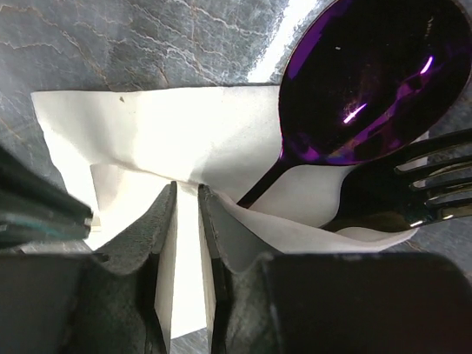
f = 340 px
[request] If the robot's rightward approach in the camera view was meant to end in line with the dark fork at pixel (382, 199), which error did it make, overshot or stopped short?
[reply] stopped short
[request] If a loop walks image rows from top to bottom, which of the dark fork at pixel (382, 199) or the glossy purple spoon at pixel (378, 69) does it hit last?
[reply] the dark fork
